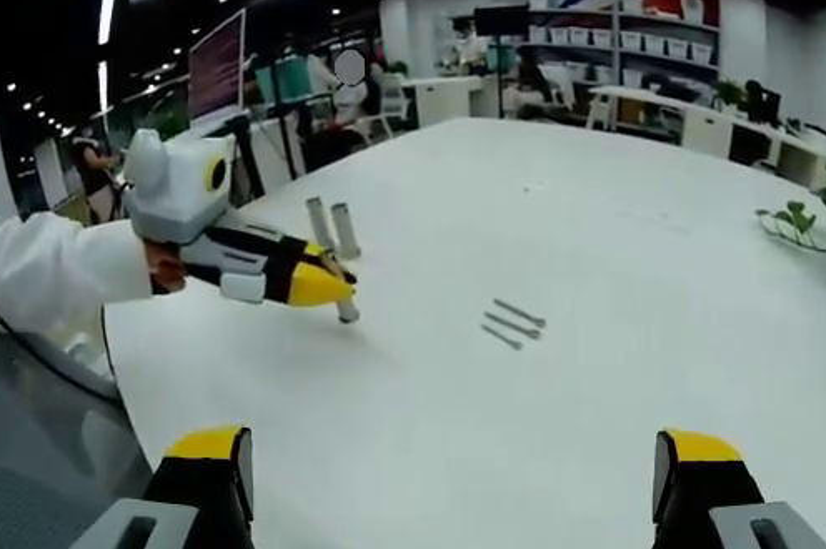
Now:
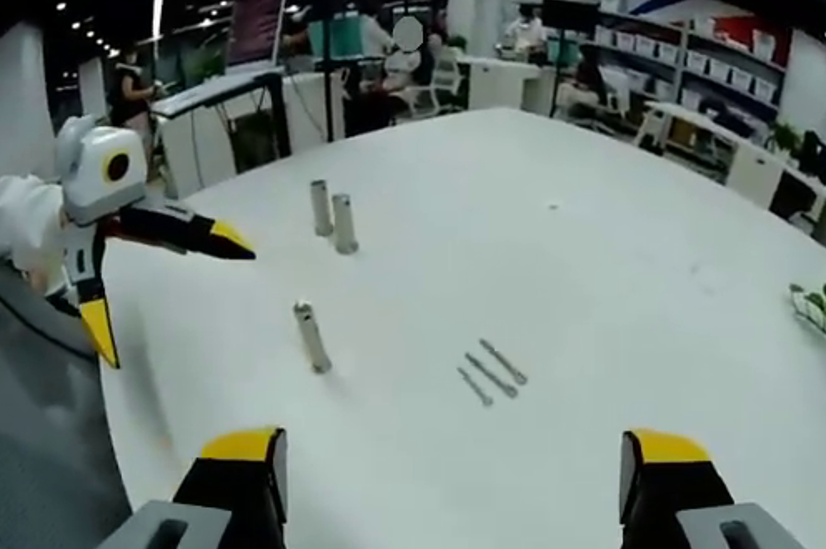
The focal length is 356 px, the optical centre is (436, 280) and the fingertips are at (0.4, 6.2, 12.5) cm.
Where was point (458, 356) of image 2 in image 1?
[479, 316]
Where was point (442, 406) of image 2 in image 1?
[476, 356]
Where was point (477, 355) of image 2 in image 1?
[494, 312]
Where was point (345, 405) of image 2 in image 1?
[385, 368]
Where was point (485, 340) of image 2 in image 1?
[499, 299]
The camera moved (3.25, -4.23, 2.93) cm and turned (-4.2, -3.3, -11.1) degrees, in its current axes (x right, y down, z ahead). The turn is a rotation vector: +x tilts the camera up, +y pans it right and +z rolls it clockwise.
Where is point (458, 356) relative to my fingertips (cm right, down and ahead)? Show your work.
In image 1: (479, 316)
Lens distortion: small
With the camera's turn undone = (479, 316) rotated by (4.2, 3.3, 11.1) degrees = (494, 300)
Disparity in y = 300 - 356 = -56 px
Pixels from centre = 300 - 280 = 20 px
Depth = (focal length * move down - pixels from centre * move ahead) / disparity = (356 * (-4.23) - 20 * 2.93) / (-56) = (-1505.88 - 58.6) / (-56) = -1564.48 / (-56) = 27.9 cm
Right of the camera = (x - centre x) * depth / focal length = (458 - 436) * 27.9 / 356 = 1.7 cm
Down from the camera = (y - centre y) * depth / focal length = (356 - 280) * 27.9 / 356 = 6.0 cm
From the fingertips = (right, down, depth) - fingertips = (1.7, 6.0, 27.9) - (0.4, 6.2, 12.5) = (1.3, -0.2, 15.4) cm
Would closing now pinch that exact spot? no
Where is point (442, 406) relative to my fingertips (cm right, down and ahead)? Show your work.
In image 1: (476, 356)
Lens distortion: small
With the camera's turn undone = (476, 356) rotated by (4.2, 3.3, 11.1) degrees = (483, 338)
Disparity in y = 338 - 406 = -68 px
Pixels from centre = 338 - 280 = 58 px
Depth = (focal length * move down - pixels from centre * move ahead) / disparity = (356 * (-4.23) - 58 * 2.93) / (-68) = (-1505.88 - 169.94) / (-68) = -1675.82 / (-68) = 24.6 cm
Right of the camera ~ 0.5 cm
Down from the camera ~ 9.2 cm
From the fingertips = (right, down, depth) - fingertips = (0.5, 9.2, 24.6) - (0.4, 6.2, 12.5) = (0.1, 3.0, 12.1) cm
Would closing now pinch that exact spot? no
